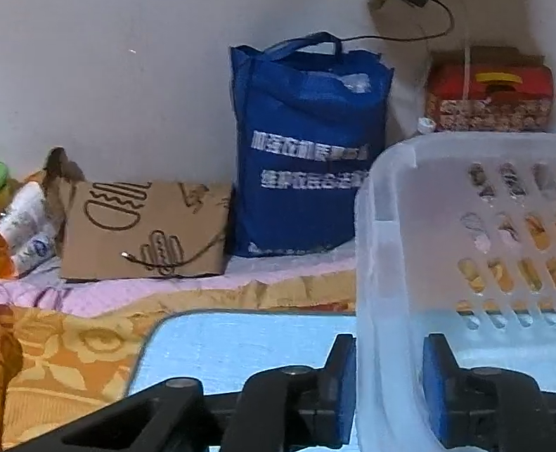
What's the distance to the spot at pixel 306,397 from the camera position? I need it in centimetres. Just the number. 9.4
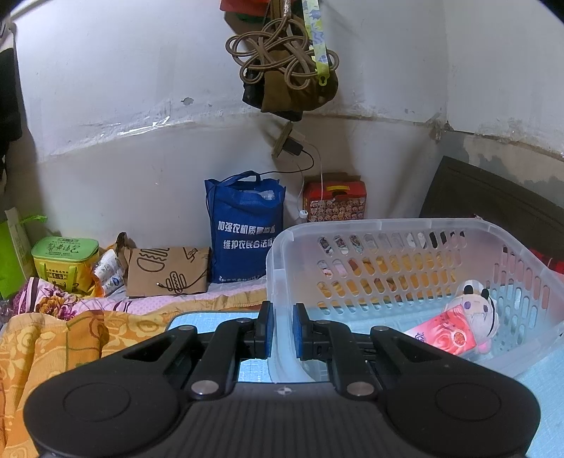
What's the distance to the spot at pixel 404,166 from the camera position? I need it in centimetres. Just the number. 108.1
